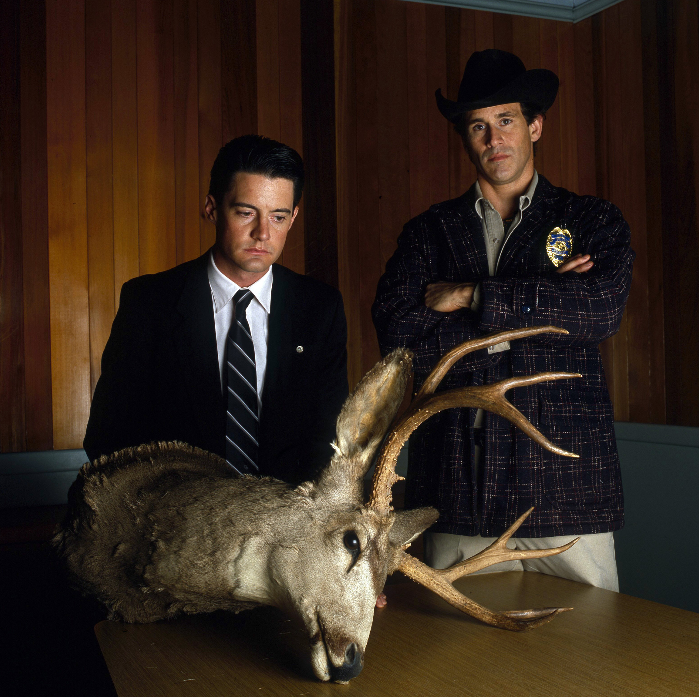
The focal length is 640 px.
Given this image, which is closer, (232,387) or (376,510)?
(376,510)

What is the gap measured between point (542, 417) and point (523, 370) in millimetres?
123

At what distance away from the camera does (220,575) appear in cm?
99

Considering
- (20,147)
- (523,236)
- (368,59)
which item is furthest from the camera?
(368,59)

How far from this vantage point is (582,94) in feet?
12.8

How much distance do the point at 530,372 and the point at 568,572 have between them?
50 centimetres

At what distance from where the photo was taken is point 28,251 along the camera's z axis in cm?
299

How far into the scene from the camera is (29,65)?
118 inches

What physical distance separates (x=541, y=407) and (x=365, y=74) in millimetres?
2606

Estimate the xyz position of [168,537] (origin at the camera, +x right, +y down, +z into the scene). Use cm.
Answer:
(-29, 30, 104)

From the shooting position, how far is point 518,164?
1694mm

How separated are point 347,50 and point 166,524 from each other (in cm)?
316

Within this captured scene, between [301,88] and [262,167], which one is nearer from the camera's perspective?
[262,167]

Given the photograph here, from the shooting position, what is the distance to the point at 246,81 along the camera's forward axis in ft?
11.0

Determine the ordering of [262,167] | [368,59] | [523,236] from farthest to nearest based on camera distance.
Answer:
[368,59] > [523,236] > [262,167]

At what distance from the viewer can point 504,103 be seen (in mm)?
1671

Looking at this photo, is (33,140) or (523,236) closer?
(523,236)

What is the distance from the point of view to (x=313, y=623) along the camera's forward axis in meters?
0.95

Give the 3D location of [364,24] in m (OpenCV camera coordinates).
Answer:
(0.08, -1.79, 3.57)

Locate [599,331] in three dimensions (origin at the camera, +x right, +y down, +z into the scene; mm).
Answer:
(606, -41, 1564)

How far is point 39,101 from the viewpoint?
3010 mm

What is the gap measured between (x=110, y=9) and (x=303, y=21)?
0.98 metres

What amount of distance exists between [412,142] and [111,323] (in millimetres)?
1925
